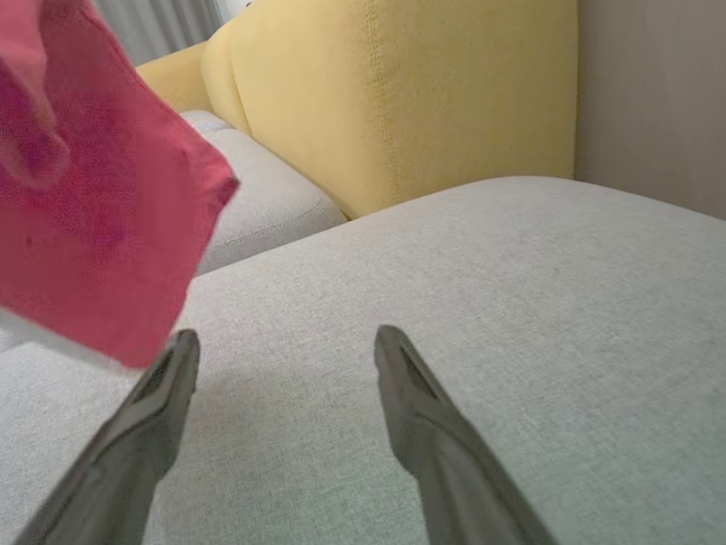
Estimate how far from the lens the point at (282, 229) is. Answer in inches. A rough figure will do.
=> Roughly 26 inches from the viewpoint.
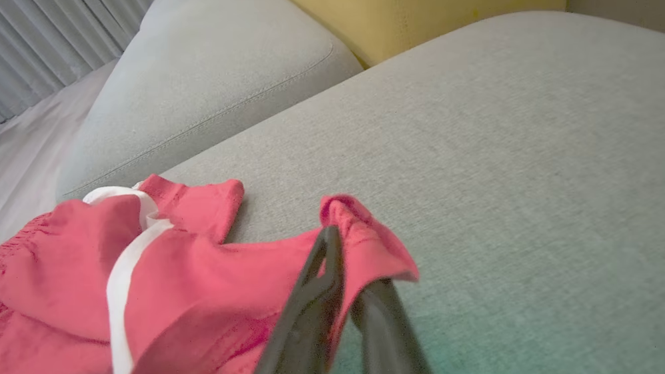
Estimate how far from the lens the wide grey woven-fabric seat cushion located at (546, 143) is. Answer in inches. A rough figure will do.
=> Roughly 8 inches from the viewpoint.
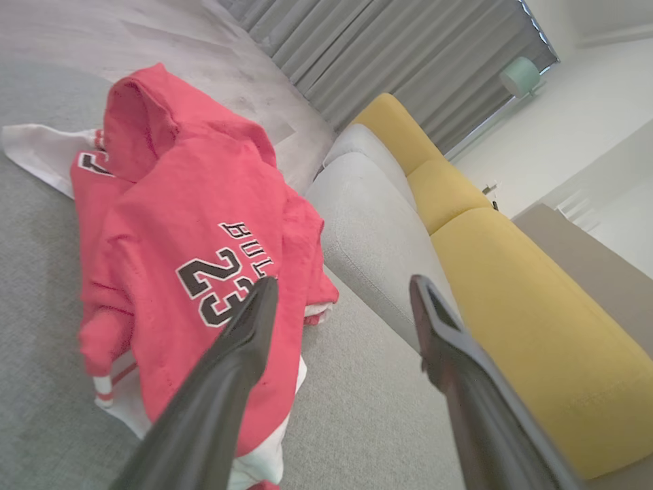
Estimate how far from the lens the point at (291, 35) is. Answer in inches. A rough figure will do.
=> Roughly 126 inches from the viewpoint.
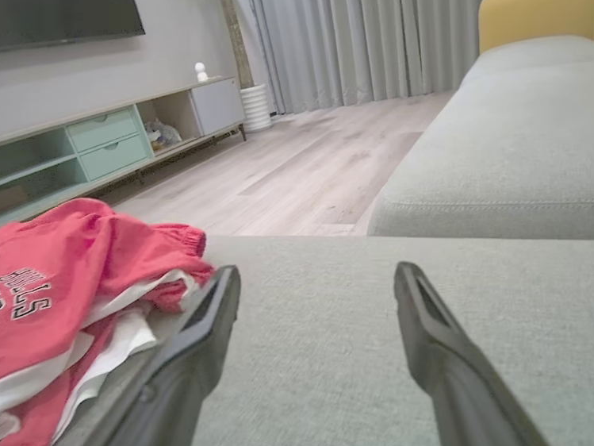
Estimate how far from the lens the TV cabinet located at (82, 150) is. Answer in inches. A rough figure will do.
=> Roughly 80 inches from the viewpoint.
